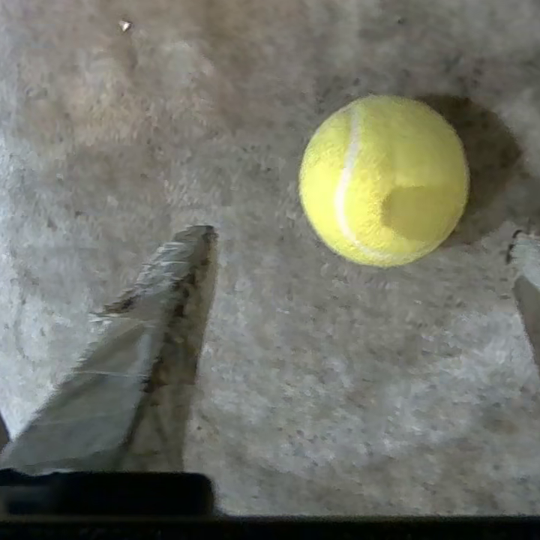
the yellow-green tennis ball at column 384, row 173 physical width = 6.3 centimetres
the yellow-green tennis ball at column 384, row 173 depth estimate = 16.7 centimetres
